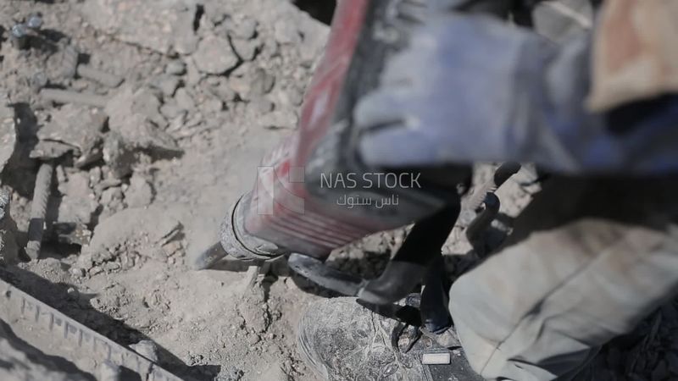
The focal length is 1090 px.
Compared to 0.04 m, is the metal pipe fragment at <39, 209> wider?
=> no
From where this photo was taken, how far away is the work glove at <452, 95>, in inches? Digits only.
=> 33.1
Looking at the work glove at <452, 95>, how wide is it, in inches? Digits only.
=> 4.6
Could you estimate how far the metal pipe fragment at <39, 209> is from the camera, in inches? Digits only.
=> 52.0
